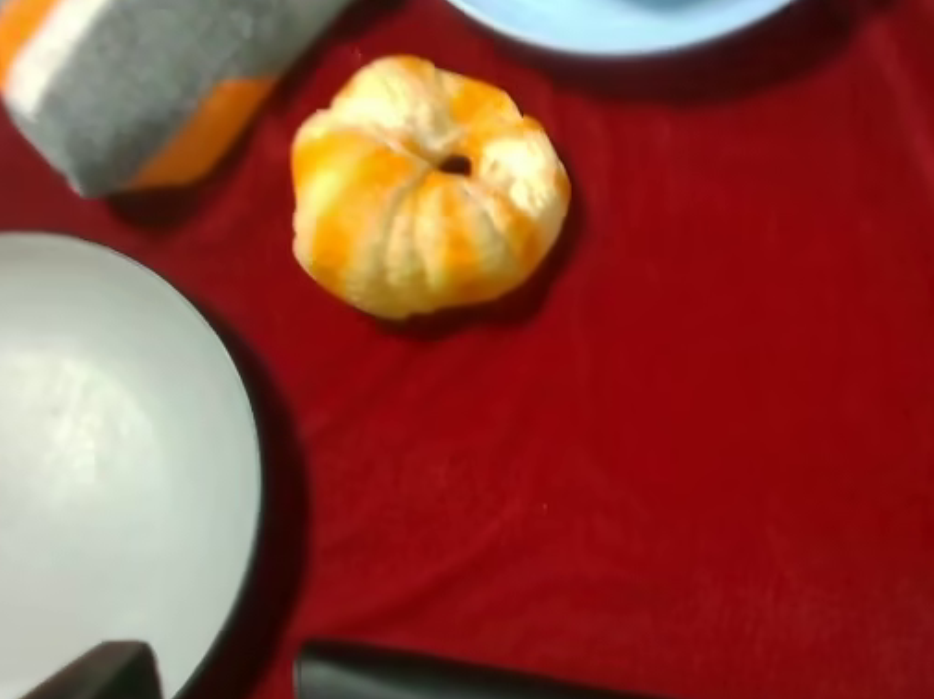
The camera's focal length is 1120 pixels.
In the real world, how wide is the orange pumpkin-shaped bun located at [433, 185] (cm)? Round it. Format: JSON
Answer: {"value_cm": 10}
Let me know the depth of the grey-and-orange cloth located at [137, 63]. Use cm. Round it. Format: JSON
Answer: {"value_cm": 44}
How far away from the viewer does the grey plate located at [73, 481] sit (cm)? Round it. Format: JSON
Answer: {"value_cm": 46}
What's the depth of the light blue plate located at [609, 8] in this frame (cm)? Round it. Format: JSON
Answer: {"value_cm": 47}
